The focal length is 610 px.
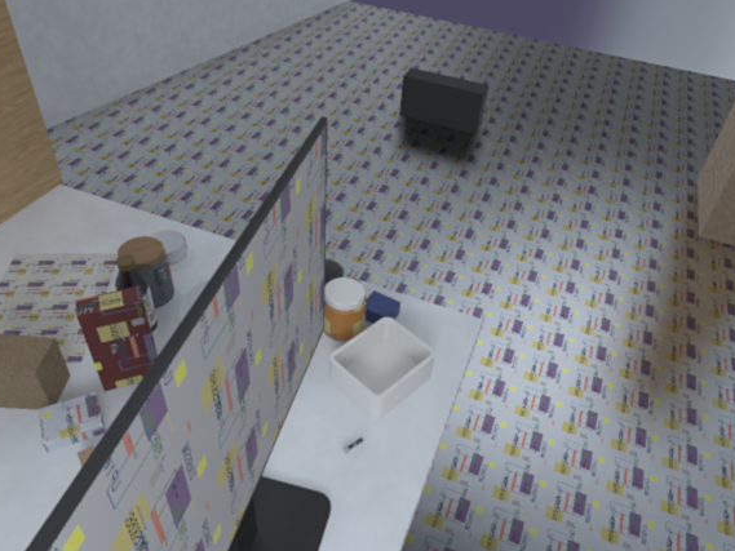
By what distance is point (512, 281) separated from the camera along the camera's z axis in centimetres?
270.6

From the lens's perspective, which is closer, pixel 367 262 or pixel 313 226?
pixel 313 226

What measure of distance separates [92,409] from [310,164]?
0.583 metres

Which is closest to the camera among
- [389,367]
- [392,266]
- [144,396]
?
[144,396]

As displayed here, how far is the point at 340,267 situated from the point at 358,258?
61.61 inches

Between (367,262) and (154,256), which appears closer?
(154,256)

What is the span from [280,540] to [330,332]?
1.272 ft

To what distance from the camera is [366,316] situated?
47.03 inches

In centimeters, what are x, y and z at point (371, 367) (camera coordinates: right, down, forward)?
(0.7, 16.7, 111.3)

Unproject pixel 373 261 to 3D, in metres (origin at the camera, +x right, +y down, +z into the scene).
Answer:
(0.029, -0.064, 2.756)

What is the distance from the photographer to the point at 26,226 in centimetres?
135.5

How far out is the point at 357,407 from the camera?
1050mm

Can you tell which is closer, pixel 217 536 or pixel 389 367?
pixel 217 536

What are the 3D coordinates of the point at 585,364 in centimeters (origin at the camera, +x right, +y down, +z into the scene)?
(85.2, 34.8, 237.5)

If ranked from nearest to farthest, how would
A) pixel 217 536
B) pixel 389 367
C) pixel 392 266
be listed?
pixel 217 536 → pixel 389 367 → pixel 392 266

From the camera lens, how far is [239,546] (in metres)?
0.795

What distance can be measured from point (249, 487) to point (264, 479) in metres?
0.198

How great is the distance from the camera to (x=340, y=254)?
277.6 cm

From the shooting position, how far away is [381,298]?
1.203 meters

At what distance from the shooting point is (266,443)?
77.7cm

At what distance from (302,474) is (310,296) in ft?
0.996

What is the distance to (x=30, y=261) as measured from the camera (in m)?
1.273

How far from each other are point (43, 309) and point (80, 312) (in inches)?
12.36
